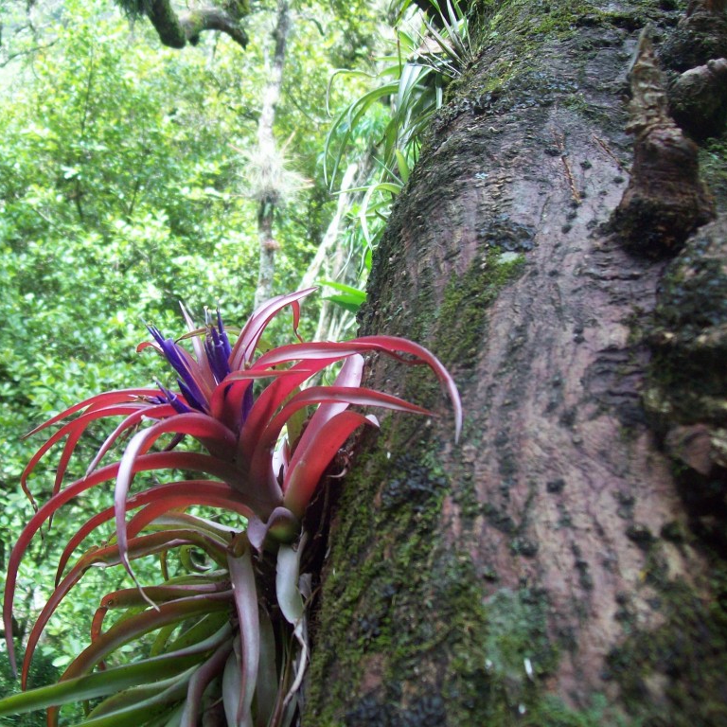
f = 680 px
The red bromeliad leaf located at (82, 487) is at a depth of 36.7 centimetres.
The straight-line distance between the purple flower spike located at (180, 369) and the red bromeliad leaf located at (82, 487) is 8.8 centimetres.
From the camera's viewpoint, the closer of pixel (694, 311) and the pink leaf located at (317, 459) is pixel (694, 311).
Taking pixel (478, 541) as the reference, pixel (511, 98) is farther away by 16.9 centimetres.
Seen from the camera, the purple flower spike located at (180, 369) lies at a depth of 40.6 centimetres.
